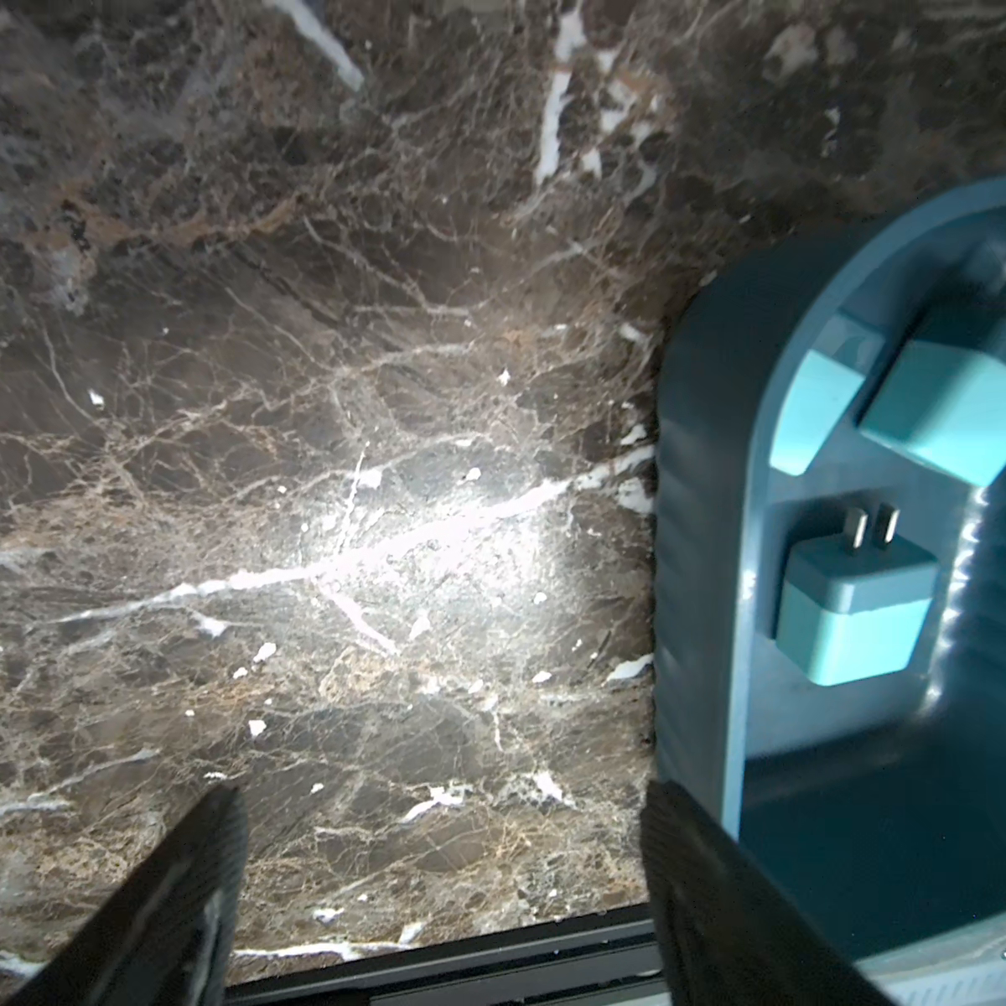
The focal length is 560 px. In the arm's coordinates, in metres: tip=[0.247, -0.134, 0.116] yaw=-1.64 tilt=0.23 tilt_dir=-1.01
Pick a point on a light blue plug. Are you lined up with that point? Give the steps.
Light blue plug: pixel (977, 379)
Going straight down, the gripper lands at: (382, 547)
Error right in the image ≈ 0.179 m
Error up in the image ≈ 0.052 m
Image right, in the arm's axes = (cos(yaw), sin(yaw)) = (cos(-1.64), sin(-1.64)) = (-0.069, -0.998)
Image up, in the arm's axes = (-sin(yaw), cos(yaw)) = (0.998, -0.069)
Move = error right · image right + error up · image up = 0.179 · (-0.069, -0.998) + 0.052 · (0.998, -0.069) = (0.040, -0.182) m
New position = tip + move = (0.247, -0.134) + (0.040, -0.182) = (0.287, -0.316) m
Length of the move = √(0.040² + (-0.182)²) = 0.186 m
Lined up (within 0.02 m)? 0.186 ≥ 0.02, so no
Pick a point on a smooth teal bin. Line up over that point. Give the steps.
Smooth teal bin: pixel (921, 794)
Going straight down, the gripper lands at: (382, 547)
Error right in the image ≈ 0.227 m
Error up in the image ≈ -0.118 m
Image right, in the arm's axes = (cos(yaw), sin(yaw)) = (cos(-1.64), sin(-1.64)) = (-0.069, -0.998)
Image up, in the arm's axes = (-sin(yaw), cos(yaw)) = (0.998, -0.069)
Move = error right · image right + error up · image up = 0.227 · (-0.069, -0.998) + (-0.118) · (0.998, -0.069) = (-0.133, -0.218) m
New position = tip + move = (0.247, -0.134) + (-0.133, -0.218) = (0.114, -0.352) m
Length of the move = √((-0.133)² + (-0.218)²) = 0.255 m
Lined up already (within 0.02 m)? 0.255 ≥ 0.02, so no
